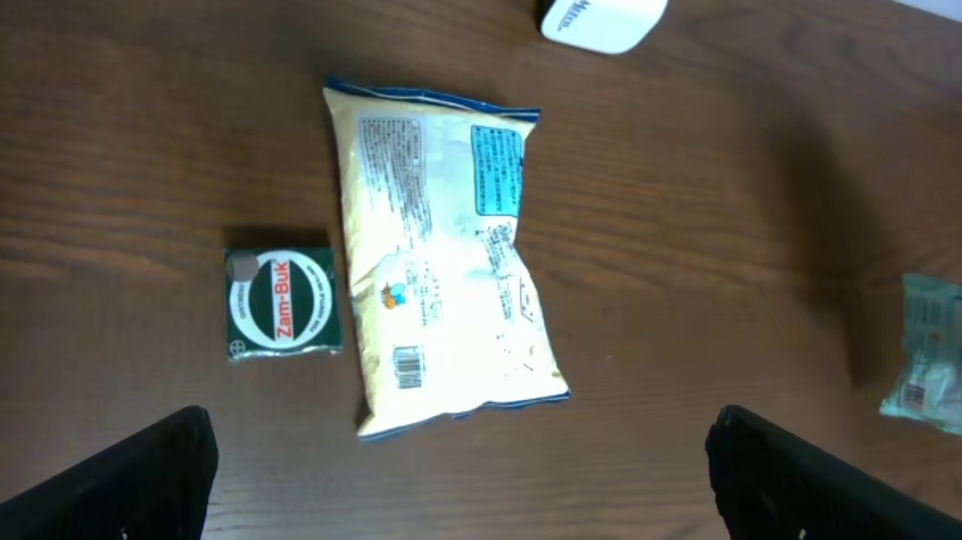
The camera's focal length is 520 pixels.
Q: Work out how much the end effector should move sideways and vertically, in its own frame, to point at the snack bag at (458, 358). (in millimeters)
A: Aligning the claw with the snack bag at (458, 358) in the gripper's frame takes 1 mm right and 117 mm down.
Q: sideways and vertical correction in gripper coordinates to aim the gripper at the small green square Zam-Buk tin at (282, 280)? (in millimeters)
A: To center the small green square Zam-Buk tin at (282, 280) on the tool axis, the gripper moves 100 mm left and 71 mm down.
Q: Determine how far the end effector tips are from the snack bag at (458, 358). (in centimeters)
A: Around 21.2 cm to the snack bag at (458, 358).
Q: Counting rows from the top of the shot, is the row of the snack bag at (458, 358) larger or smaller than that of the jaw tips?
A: The row number is smaller for the snack bag at (458, 358).
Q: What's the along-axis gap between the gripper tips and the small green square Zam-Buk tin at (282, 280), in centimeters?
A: About 18.7 cm, forward only.
